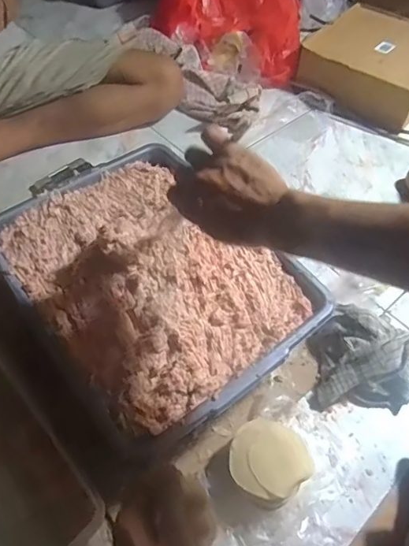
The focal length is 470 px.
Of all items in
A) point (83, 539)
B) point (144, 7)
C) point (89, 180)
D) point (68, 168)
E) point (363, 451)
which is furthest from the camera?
point (144, 7)

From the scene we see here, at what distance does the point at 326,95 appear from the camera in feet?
3.27

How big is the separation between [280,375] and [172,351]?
186 millimetres

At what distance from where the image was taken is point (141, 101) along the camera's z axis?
0.88 metres

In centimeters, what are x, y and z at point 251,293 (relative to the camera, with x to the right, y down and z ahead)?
(5.8, 2.5, 57.2)

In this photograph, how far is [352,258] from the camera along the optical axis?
0.38 m

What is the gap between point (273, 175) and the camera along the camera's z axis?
1.365ft

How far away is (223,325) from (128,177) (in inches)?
11.01

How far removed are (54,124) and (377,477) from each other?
2.500ft

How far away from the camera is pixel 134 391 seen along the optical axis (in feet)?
1.62

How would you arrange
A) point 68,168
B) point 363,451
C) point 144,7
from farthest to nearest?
1. point 144,7
2. point 68,168
3. point 363,451

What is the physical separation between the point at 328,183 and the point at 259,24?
0.45m

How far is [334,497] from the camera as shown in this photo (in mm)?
559

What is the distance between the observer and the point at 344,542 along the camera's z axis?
536 mm

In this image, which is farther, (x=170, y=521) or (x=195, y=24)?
(x=195, y=24)

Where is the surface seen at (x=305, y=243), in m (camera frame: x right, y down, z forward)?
(0.085, -0.025, 0.394)

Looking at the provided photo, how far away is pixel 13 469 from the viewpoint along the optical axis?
21.62 inches

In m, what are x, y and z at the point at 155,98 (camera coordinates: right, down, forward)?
(-0.094, -0.336, 0.887)

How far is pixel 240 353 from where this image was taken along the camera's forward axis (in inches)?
21.18

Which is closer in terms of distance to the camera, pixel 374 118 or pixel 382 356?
pixel 382 356

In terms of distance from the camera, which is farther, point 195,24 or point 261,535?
point 195,24

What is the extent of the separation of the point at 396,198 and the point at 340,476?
19.69 inches

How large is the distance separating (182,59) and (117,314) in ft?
2.32
